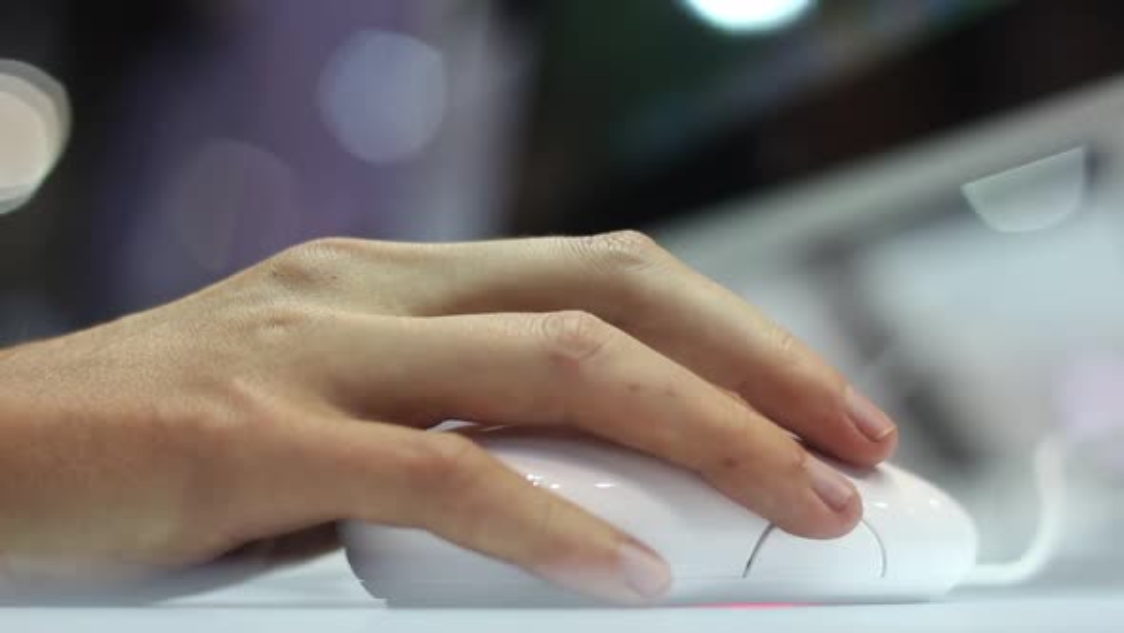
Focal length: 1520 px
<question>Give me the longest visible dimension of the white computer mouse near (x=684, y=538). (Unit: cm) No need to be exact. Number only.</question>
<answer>11</answer>
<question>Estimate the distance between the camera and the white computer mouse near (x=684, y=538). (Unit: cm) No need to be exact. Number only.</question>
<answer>26</answer>
